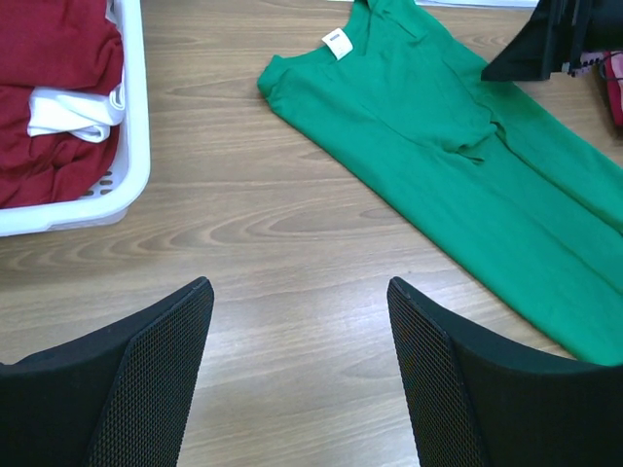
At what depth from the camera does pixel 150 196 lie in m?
0.359

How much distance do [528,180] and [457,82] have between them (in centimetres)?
15.1

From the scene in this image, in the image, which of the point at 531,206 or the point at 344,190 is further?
the point at 531,206

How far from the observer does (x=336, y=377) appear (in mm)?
337

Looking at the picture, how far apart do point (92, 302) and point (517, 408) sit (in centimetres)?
34.1

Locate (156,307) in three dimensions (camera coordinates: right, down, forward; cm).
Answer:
(-4.6, 2.0, 11.0)

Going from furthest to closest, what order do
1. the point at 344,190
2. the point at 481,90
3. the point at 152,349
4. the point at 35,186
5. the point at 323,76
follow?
the point at 481,90 > the point at 323,76 > the point at 344,190 > the point at 35,186 > the point at 152,349

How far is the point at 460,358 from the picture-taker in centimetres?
7.7

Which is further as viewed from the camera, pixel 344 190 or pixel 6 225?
pixel 344 190

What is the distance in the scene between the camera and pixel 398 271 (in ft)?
1.258

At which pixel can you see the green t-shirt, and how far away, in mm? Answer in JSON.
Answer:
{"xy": [458, 146], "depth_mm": 442}

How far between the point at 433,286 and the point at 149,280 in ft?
0.889

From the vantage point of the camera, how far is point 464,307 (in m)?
0.385

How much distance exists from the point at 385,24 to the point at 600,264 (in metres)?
0.389

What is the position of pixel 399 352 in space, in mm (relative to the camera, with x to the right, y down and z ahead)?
(30, 40, 134)

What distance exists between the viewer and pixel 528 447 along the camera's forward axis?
0.190ft

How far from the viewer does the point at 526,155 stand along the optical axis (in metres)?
0.466

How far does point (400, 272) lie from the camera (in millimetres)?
383
